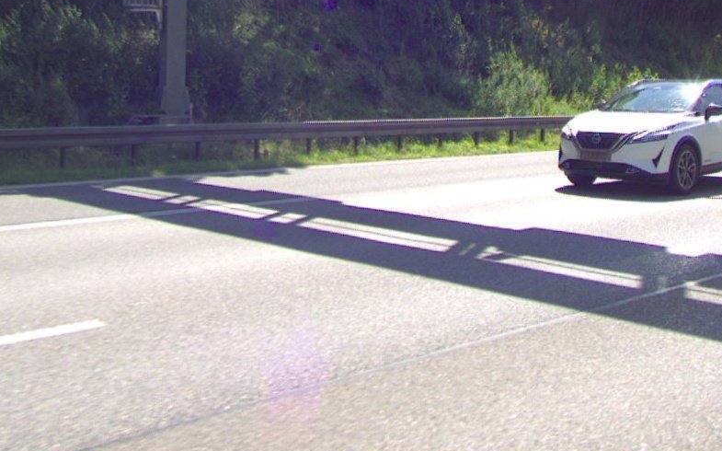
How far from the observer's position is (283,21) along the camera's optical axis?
26419mm

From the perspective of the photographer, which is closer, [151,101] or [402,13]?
[151,101]

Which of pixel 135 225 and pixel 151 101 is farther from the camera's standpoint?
pixel 151 101

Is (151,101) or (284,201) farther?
(151,101)

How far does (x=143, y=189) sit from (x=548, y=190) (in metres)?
5.74

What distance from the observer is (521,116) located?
27414mm

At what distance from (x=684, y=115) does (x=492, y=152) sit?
756 centimetres

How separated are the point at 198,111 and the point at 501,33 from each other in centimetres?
1726

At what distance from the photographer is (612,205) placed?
38.4 feet

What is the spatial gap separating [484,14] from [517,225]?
24.2 meters

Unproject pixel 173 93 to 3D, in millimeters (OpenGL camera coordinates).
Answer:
(-4098, 2741, -19541)

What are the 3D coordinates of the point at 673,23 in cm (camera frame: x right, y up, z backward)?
(1496, 932, -4400)

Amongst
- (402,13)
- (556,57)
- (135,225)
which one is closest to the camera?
(135,225)

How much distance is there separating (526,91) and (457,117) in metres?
4.41

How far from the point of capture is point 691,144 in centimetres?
1329

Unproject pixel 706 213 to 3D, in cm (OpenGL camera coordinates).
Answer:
(405, 17, -1115)

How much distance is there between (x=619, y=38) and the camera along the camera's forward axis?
39.9 meters

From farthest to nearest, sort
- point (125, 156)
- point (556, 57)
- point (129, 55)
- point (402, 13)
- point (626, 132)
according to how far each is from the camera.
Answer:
1. point (556, 57)
2. point (402, 13)
3. point (129, 55)
4. point (125, 156)
5. point (626, 132)

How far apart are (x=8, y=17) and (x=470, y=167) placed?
1030 cm

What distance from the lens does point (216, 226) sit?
9.36 meters

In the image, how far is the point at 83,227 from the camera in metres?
9.28

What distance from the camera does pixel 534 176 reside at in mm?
15334

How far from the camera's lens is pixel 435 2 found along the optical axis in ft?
104
